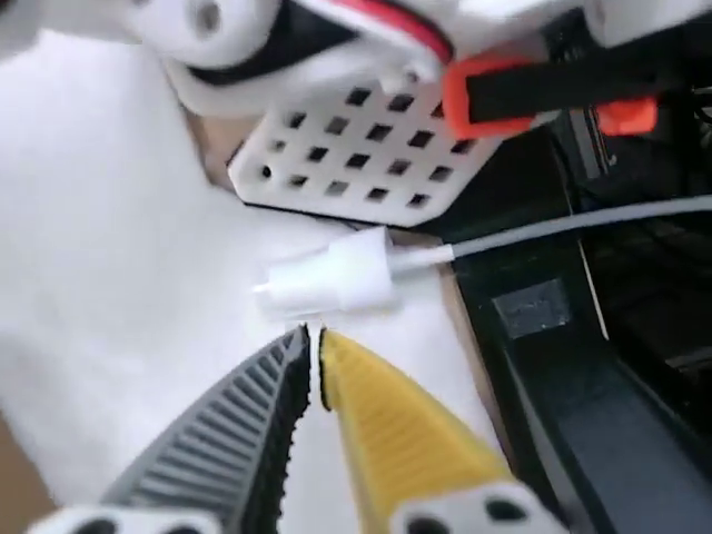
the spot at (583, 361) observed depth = 15.0cm.
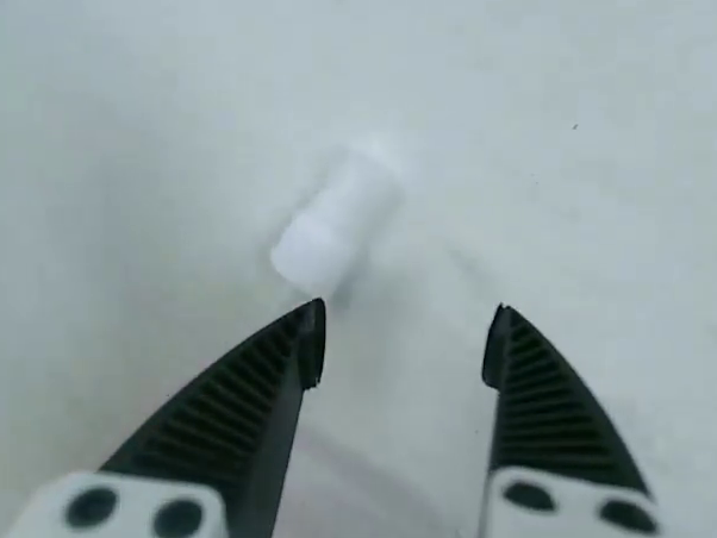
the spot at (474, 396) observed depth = 17.8cm.
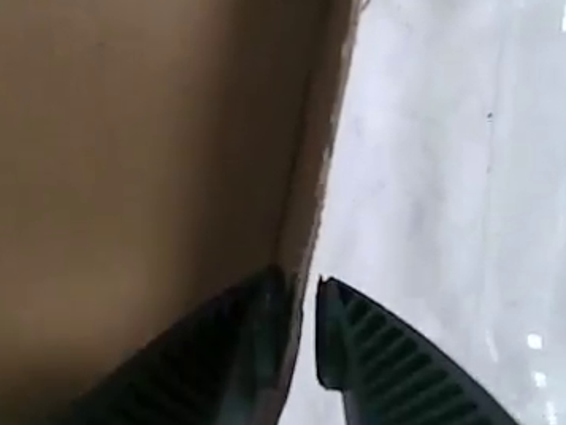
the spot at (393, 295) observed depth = 16.5cm.
